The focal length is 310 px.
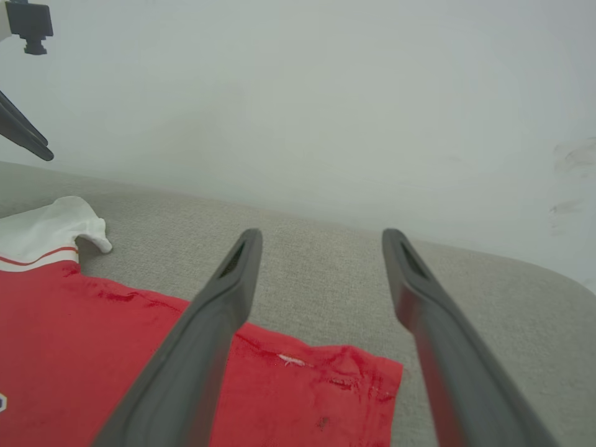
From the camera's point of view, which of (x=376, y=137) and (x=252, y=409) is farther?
(x=376, y=137)

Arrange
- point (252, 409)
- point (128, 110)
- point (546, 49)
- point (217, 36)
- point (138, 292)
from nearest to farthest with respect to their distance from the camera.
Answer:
point (252, 409), point (138, 292), point (546, 49), point (217, 36), point (128, 110)

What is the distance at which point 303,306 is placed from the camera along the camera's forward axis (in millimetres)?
270

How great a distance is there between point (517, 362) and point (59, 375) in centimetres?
34.0

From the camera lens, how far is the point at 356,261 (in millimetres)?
334

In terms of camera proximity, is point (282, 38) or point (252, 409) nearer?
point (252, 409)

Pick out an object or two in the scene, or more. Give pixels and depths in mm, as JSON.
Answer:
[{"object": "bare white wall", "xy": [325, 93], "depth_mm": 508}]

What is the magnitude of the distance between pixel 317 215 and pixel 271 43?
12.43 inches

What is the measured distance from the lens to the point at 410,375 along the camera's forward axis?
221mm

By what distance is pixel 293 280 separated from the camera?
29.8 cm

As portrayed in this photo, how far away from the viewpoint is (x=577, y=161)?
443mm

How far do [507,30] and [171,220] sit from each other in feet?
1.712

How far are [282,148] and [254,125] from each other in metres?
0.067

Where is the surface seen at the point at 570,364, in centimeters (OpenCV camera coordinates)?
(23.3, 12.1, 23.9)

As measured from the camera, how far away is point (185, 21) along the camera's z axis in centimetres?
52.0

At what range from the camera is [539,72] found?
0.406 metres

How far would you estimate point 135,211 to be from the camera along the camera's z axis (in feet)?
1.294

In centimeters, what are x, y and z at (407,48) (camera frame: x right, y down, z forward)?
(16.5, -26.6, 44.3)
